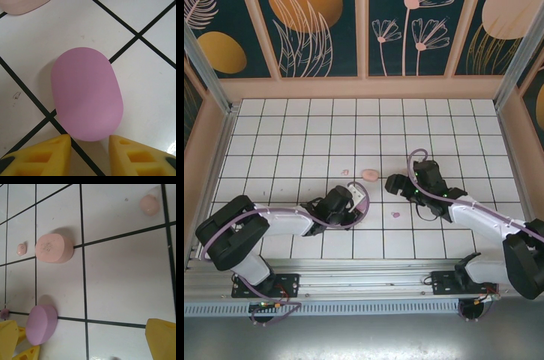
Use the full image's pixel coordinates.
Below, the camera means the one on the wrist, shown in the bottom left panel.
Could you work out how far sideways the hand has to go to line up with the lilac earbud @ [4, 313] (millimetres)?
left by 148 millimetres
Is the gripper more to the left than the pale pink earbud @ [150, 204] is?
yes
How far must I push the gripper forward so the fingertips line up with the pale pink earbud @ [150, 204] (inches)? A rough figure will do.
3 inches
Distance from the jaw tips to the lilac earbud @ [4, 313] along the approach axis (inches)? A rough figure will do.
6 inches
